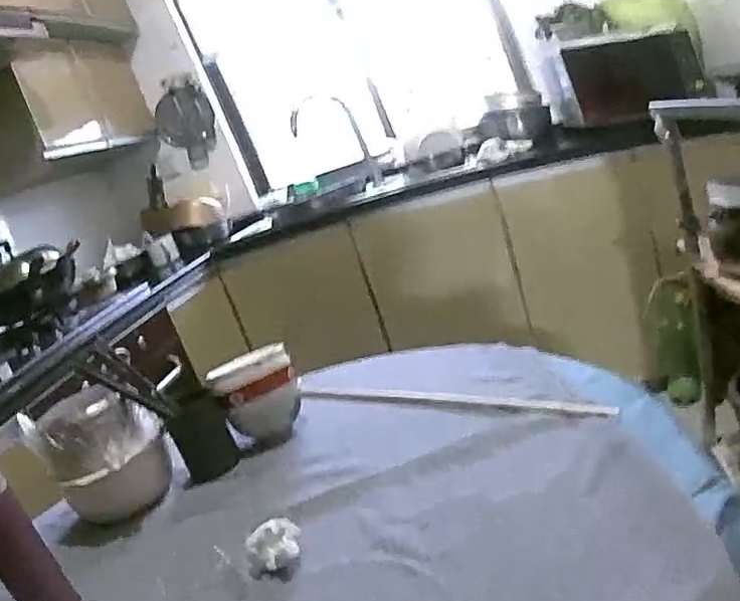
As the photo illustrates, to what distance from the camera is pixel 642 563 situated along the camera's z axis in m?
0.397

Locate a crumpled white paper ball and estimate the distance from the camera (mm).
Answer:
(272,548), 520 mm

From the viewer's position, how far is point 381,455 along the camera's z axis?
684 millimetres

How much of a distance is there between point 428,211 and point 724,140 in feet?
2.982

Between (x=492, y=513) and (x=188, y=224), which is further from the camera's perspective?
(x=188, y=224)

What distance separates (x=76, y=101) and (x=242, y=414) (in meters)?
1.534

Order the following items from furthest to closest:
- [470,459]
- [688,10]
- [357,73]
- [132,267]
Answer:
[357,73], [132,267], [688,10], [470,459]

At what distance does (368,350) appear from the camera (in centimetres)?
184.8

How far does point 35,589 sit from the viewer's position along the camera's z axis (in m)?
0.497

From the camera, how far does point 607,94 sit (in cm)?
170.3

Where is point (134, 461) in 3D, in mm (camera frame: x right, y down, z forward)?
(-287, 192, 697)

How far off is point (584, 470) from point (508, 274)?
1239 millimetres

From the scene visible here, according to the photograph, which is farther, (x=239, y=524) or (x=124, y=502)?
(x=124, y=502)

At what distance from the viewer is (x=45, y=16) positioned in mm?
1581

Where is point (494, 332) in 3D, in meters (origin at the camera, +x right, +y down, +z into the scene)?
(0.361, 0.081, 1.783)

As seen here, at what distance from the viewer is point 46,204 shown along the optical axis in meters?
1.993

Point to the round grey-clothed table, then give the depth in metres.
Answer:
(443,553), 0.486 metres

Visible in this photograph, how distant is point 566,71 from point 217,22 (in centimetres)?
131.3

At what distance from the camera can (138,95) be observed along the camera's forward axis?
7.290ft
